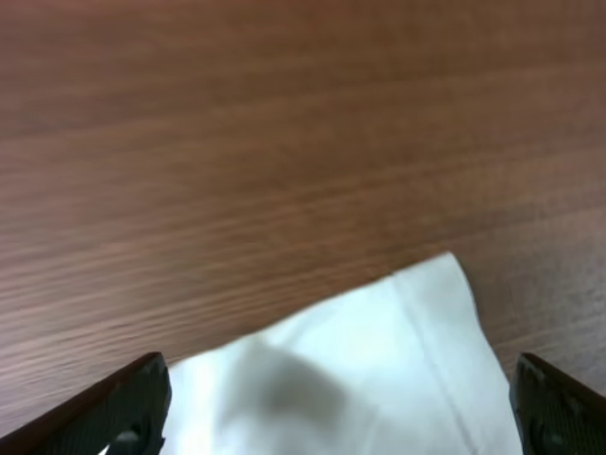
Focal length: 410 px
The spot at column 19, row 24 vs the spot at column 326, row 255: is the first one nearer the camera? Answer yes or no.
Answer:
No.
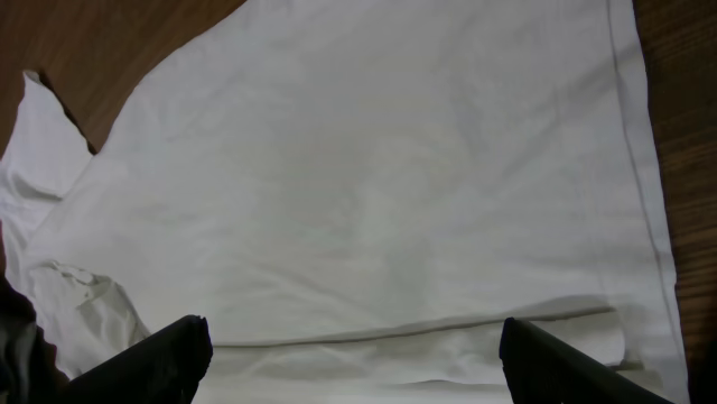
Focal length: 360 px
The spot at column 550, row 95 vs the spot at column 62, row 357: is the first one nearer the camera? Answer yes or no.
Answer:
Yes.
